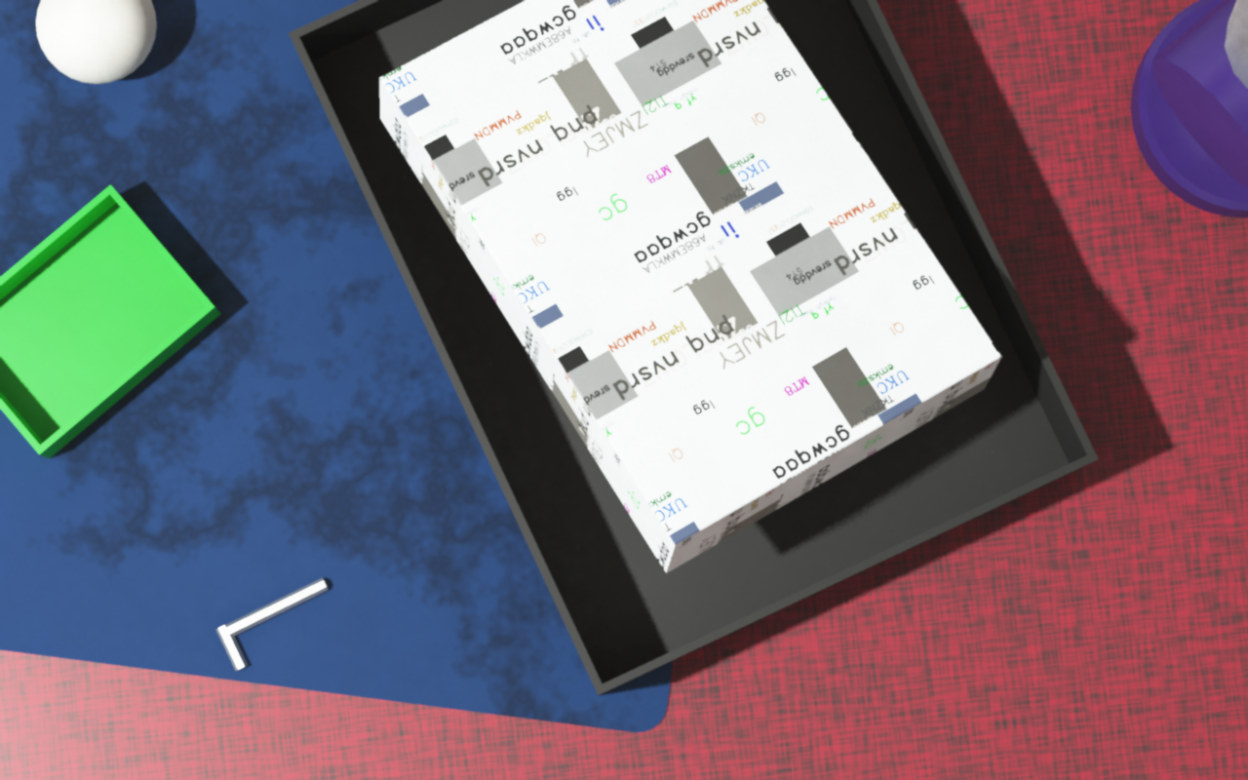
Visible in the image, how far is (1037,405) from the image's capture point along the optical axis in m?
1.93

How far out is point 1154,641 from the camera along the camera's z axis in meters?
1.92

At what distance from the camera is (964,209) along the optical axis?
6.171 feet

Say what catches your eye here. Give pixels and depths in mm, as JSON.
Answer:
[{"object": "tray", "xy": [90, 321], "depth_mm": 1935}, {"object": "ball", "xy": [96, 36], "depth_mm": 1888}]

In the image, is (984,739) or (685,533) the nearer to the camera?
(685,533)

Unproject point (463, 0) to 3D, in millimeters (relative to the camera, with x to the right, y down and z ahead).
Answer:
(-92, -222, 1952)

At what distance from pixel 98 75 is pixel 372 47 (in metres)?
0.16

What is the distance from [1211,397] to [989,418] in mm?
127

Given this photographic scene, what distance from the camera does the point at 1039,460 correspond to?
6.330 feet

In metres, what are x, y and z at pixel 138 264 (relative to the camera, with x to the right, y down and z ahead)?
(-0.275, -0.071, 1.938)

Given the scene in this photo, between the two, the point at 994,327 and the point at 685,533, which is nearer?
the point at 685,533

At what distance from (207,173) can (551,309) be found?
0.26 meters

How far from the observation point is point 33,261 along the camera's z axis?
1.92 meters

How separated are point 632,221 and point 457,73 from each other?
0.12 metres

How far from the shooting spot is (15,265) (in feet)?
6.26

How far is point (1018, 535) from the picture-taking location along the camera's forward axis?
1.93m

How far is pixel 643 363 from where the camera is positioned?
1.79 meters
